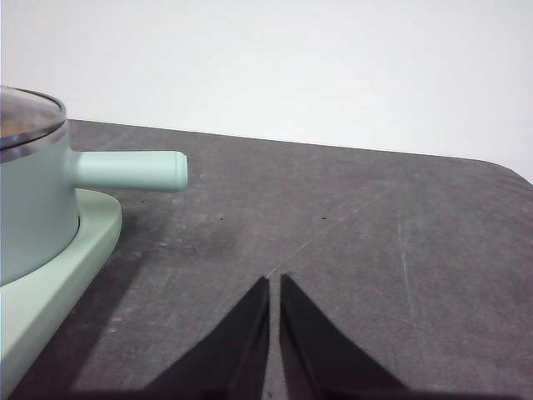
**From the camera's view, a person staring at the handle hears 'look at the steamer'. Which way do they turn, right or left?**
left

**In image terms, which way, right or left, should the gripper shift to go from the handle over to the steamer?**
left

